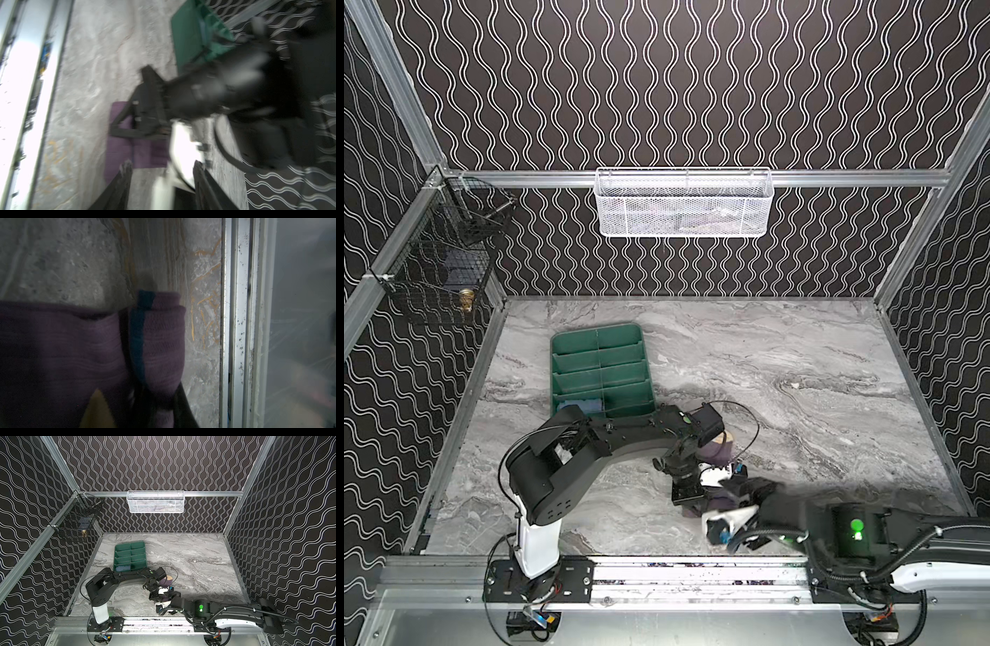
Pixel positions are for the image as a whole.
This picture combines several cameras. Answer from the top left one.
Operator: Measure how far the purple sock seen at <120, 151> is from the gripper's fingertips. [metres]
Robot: Distance is 0.107 m.
